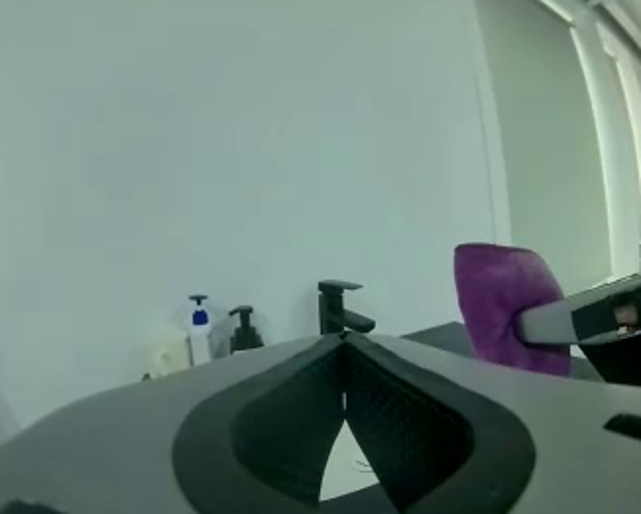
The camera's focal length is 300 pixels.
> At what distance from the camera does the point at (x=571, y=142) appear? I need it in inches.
57
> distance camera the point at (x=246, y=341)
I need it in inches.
26
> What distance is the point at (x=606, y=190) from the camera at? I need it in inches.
67
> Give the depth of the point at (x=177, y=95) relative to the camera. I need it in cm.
58
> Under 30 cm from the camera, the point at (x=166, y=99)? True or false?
False
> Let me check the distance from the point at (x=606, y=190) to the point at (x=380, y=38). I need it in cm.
225
